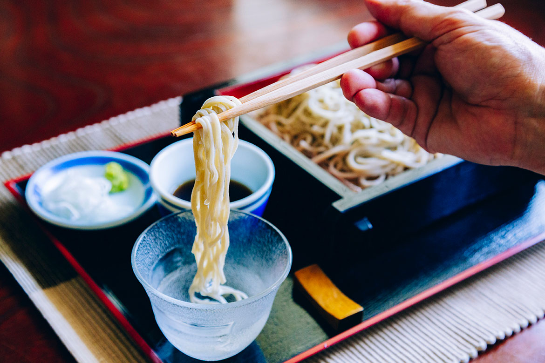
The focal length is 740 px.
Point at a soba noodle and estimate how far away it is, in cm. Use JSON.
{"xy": [212, 200], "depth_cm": 45.3}
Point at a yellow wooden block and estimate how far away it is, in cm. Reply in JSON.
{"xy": [327, 298], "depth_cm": 47.9}
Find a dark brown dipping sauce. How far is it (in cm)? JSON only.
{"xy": [233, 190], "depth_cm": 54.2}
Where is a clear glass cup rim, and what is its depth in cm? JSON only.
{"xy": [214, 305], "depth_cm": 41.4}
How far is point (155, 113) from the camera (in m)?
0.684
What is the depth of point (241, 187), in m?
0.544
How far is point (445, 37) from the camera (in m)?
0.510
